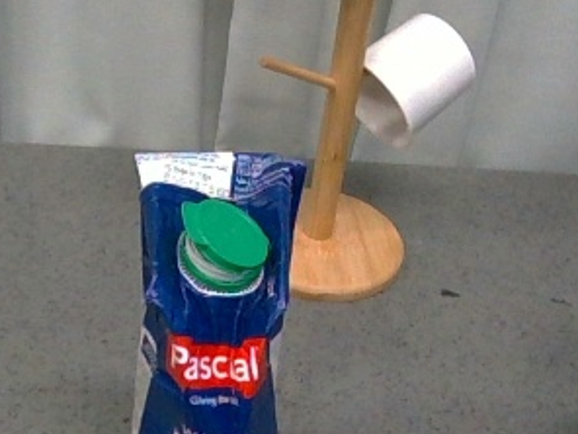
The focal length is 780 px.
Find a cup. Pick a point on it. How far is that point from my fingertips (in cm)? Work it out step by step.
Where the fingertips would meet: at (274, 362), depth ≈ 10.2 cm
Cup: at (418, 69), depth ≈ 51.0 cm
Ahead = object depth - fingertip depth = 51.0 - 10.2 = 40.8 cm
Right of the fingertips ≈ 13.6 cm
Down from the fingertips ≈ -11.7 cm
Total distance = √(ahead² + right² + down²) = √(40.8² + 13.6² + (-11.7)²) = 44.6 cm
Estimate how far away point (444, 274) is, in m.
0.580
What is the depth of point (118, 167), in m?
0.685
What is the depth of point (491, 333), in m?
0.529
